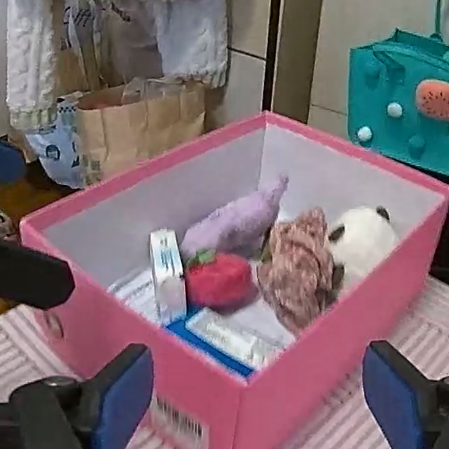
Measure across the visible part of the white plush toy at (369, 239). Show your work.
Real size ~ 5.7 cm
Edges: (332, 256), (393, 230)
Size in pixels = sqrt((393 - 332)**2 + (256 - 230)**2) = 66 px
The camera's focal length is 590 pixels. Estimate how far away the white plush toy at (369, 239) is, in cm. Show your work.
Distance = focal length * real size / size in pixels = 590 * 5.7 / 66 = 51.0 cm
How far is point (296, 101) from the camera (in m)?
1.503
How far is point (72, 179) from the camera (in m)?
1.580
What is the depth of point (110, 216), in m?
0.458
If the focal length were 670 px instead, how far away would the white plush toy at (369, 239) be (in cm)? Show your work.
Distance = focal length * real size / size in pixels = 670 * 5.7 / 66 = 57.9 cm
